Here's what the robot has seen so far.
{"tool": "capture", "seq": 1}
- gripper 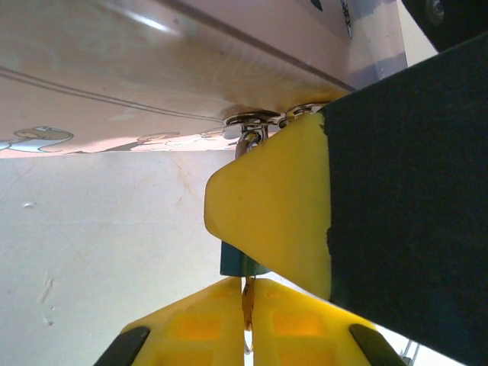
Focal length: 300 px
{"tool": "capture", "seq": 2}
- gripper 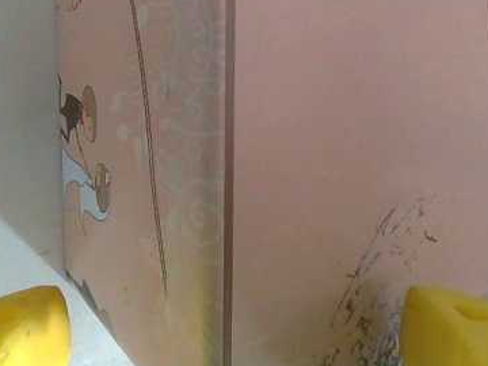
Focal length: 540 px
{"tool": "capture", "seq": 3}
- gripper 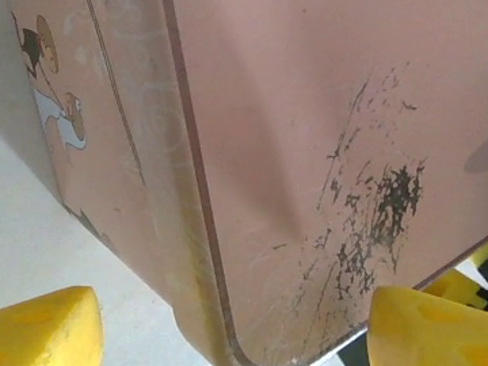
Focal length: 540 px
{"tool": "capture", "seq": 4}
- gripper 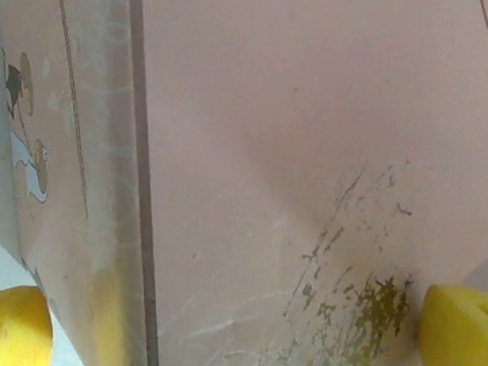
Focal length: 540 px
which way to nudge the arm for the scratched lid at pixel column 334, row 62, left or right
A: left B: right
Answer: B
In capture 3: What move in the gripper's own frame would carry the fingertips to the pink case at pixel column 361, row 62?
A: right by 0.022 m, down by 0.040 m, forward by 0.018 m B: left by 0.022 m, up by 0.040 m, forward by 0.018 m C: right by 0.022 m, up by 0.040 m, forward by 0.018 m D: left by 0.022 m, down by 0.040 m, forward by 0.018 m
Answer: C
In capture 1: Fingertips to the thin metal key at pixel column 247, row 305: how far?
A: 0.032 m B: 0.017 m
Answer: B
